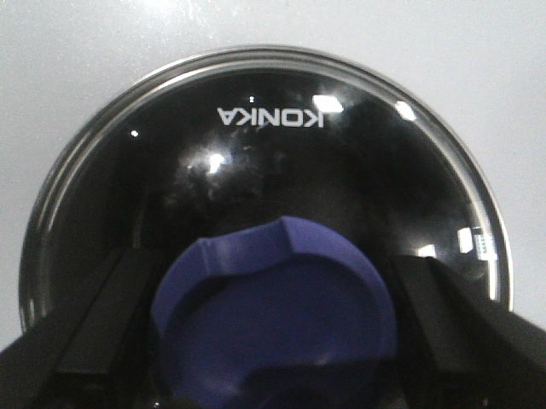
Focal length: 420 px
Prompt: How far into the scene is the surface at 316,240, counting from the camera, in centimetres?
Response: approximately 8.7 cm

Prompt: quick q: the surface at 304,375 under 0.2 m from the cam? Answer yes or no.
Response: yes

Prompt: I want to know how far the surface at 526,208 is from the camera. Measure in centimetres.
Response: approximately 24.4 cm

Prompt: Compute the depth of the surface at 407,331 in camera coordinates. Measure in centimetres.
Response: approximately 8.9 cm

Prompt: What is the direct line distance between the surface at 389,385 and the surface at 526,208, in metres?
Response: approximately 0.198 m

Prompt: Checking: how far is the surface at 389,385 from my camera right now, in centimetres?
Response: approximately 9.0 cm

